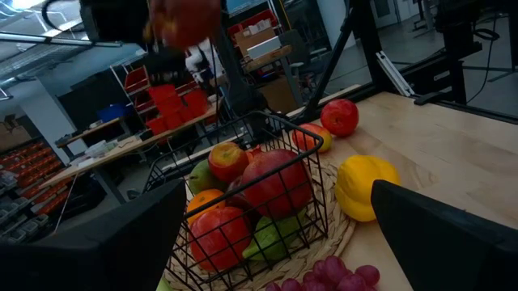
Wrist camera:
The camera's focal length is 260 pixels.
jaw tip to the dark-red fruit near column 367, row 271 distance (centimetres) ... 17.9
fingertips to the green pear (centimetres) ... 34.5
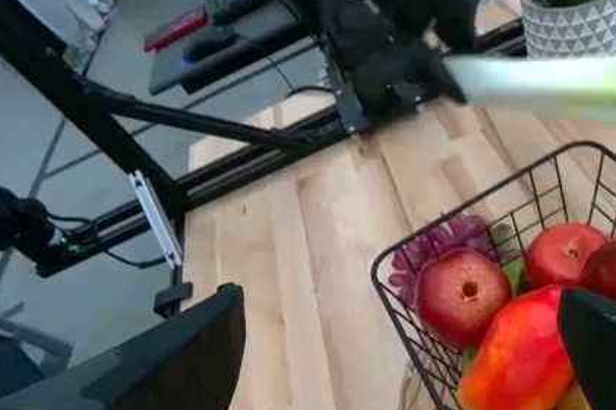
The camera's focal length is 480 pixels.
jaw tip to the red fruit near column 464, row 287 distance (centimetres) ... 27.1
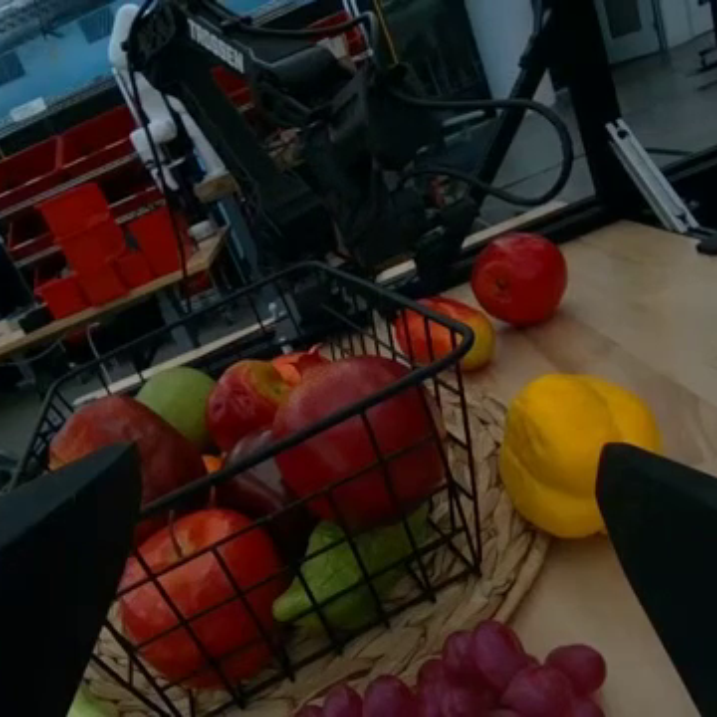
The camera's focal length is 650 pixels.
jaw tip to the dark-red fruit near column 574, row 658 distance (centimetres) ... 17.5
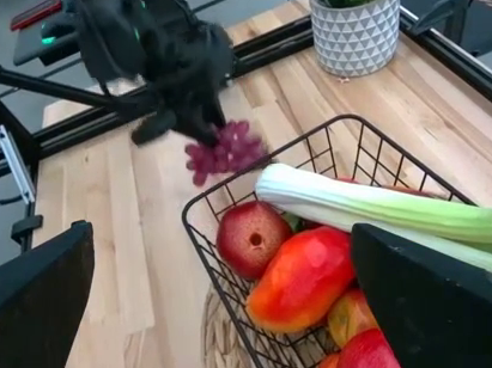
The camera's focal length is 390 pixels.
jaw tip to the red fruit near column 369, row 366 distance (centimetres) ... 21.0
